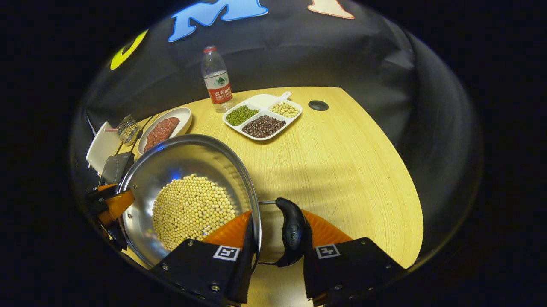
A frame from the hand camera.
1. What's the camera depth reading for the spot at 230,120? Reply in plain English.
Approximately 11.7 inches.
2. quick q: the spot at 159,174 under 3 inches from the cam? Answer yes or no.
no
3. Find the distance between the spot at 384,146 and the camera. Reply in plain English.
The depth is 8.9 inches.
4. The spot at 342,141 is how far from the camera? Reply in plain English.
Close to 9.6 inches.
5. What's the distance to the wooden table @ 342,162 from the camera position? Reply in plain English.
Estimated at 8.5 inches.
